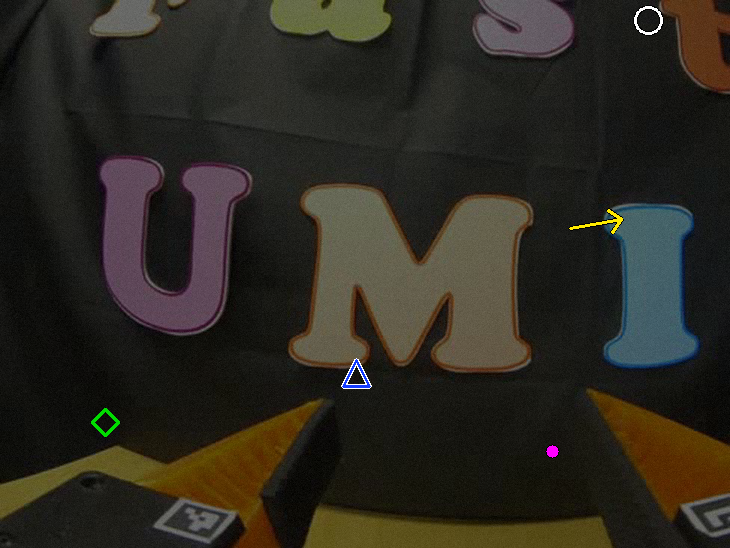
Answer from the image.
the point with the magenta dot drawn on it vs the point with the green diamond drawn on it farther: the point with the green diamond drawn on it
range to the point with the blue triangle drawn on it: 71.2cm
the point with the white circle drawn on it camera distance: 66.5cm
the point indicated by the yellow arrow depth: 67.1cm
